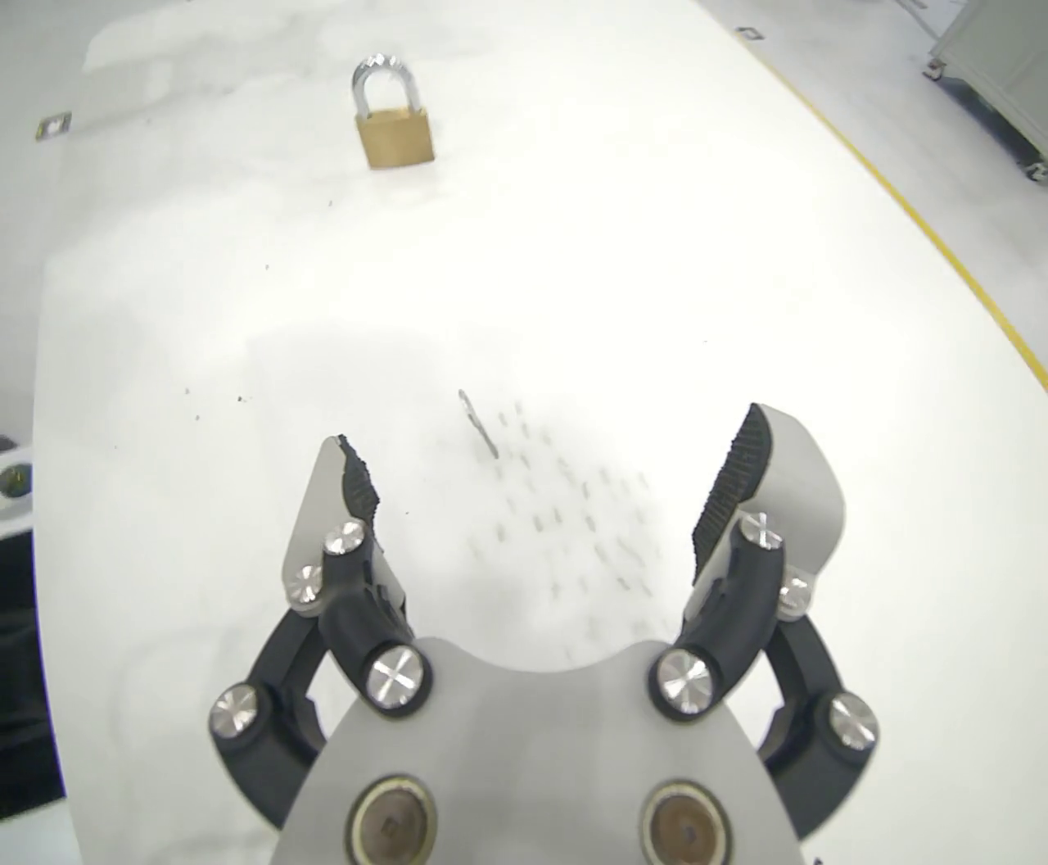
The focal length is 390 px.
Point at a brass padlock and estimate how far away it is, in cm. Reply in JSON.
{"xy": [395, 136], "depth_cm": 24.6}
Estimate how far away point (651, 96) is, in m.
0.322
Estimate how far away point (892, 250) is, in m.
0.276
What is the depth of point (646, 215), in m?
0.265
